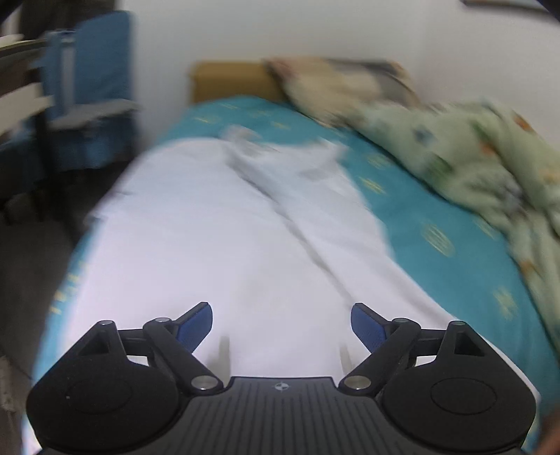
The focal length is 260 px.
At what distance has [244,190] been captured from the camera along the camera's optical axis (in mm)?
403

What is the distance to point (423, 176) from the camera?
559mm

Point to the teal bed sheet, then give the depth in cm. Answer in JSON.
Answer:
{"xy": [431, 217], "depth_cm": 47.0}

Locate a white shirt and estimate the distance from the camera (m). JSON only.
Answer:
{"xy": [217, 238], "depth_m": 0.309}

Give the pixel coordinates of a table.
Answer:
(21, 95)

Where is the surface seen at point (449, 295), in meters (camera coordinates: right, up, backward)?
(0.229, -0.071, -0.299)

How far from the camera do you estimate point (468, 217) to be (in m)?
0.487

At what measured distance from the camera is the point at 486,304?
30.3cm

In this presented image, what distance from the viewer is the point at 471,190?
48.7 centimetres

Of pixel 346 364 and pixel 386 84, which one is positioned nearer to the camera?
pixel 346 364

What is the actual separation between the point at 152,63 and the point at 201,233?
46.47 inches

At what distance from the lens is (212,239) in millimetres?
307

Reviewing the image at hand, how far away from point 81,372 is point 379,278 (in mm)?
294

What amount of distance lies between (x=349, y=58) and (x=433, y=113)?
74.4 centimetres

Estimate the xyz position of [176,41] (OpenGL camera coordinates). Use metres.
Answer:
(-0.499, 0.946, -0.873)

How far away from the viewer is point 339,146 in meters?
0.575

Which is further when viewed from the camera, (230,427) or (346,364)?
(346,364)

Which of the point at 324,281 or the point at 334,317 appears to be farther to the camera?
the point at 324,281

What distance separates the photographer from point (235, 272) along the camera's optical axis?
27.3 cm

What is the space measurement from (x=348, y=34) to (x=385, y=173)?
895 mm
